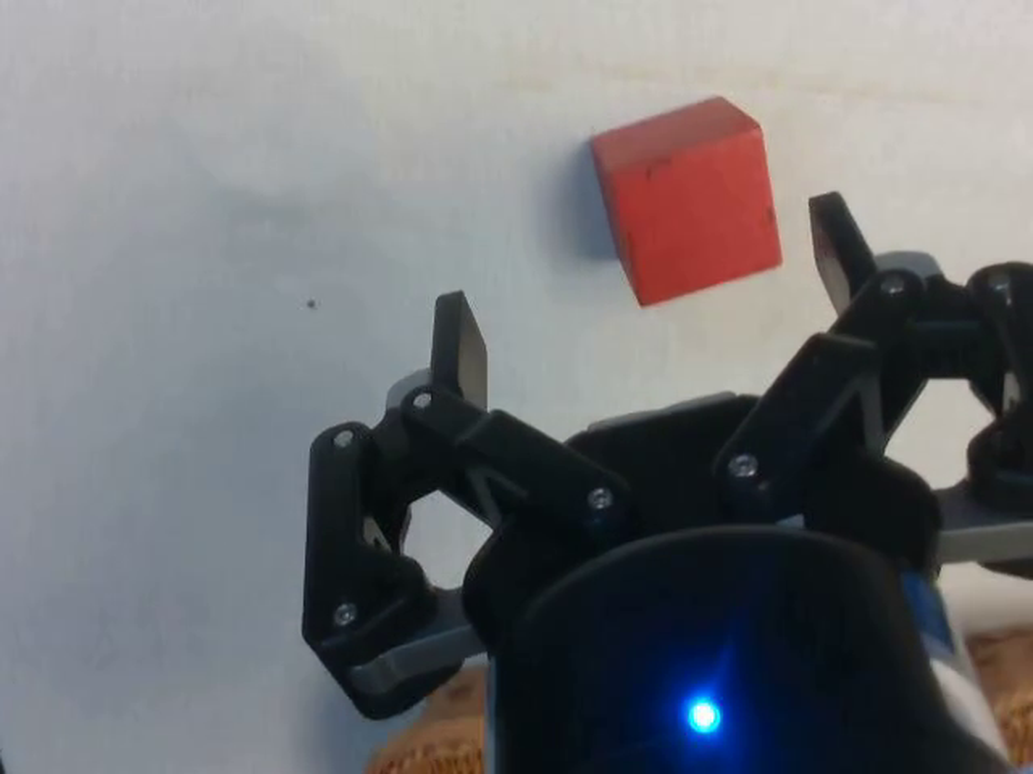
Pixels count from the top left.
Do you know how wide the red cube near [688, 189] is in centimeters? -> ~5.2 cm.
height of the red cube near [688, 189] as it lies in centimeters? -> ~5.0 cm.
